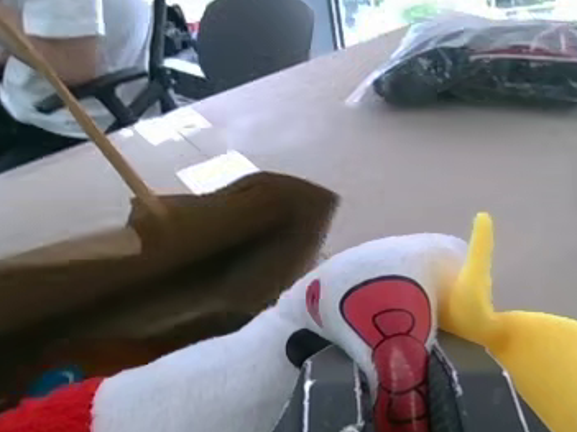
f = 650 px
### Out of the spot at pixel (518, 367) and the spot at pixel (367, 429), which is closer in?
Going with the spot at pixel (367, 429).

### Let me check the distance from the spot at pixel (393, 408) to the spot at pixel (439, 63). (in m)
0.576 m

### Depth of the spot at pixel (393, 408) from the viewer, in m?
I'd estimate 0.079 m.

